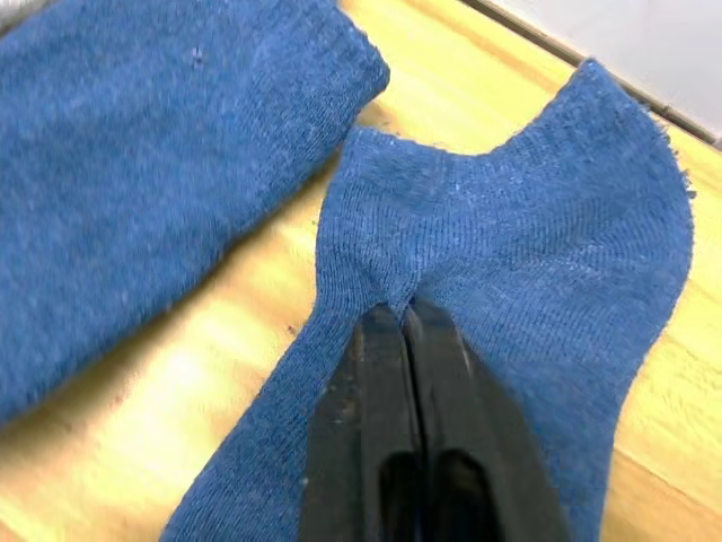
Q: Pixel x=513, y=388 to pixel x=283, y=376, how far, in cm?
A: 5.0
Q: Which has the lower depth value, pixel x=292, y=313 or pixel x=448, y=516?
A: pixel x=448, y=516
Q: Find the depth of pixel x=346, y=388. (in cm)
A: 7.0
Q: Of pixel x=513, y=388 and pixel x=316, y=451, which lies nearer to the camera?
A: pixel x=316, y=451
Q: Give the 3D distance separating pixel x=109, y=230 and pixel x=292, y=313. (in cm)
A: 4.5
Q: I'd like the distance from the camera to pixel x=109, y=230. (in cm)
A: 9.7
